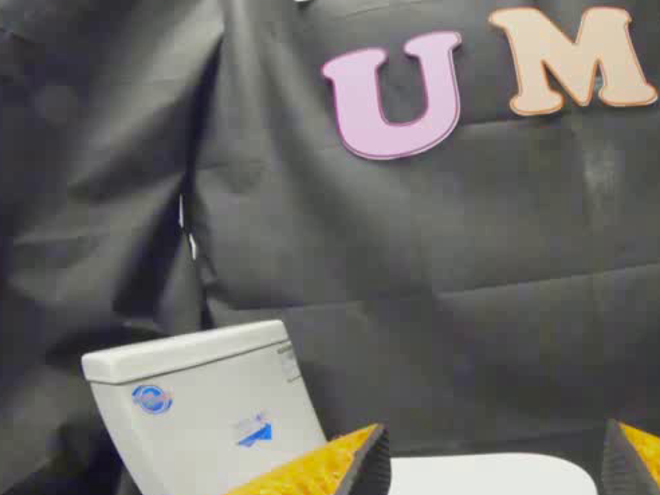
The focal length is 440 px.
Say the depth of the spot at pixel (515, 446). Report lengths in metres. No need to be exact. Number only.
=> 0.74
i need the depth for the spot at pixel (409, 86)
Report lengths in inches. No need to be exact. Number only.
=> 34
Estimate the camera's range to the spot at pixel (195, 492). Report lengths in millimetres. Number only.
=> 470
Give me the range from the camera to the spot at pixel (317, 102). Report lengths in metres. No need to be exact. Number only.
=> 0.95
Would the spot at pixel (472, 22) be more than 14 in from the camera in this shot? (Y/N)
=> Y
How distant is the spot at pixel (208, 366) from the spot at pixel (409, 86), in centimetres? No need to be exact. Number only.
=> 72
